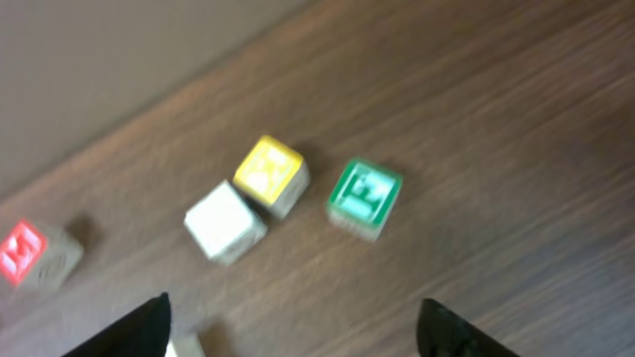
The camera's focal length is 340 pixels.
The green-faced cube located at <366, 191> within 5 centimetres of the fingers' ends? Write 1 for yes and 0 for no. 0
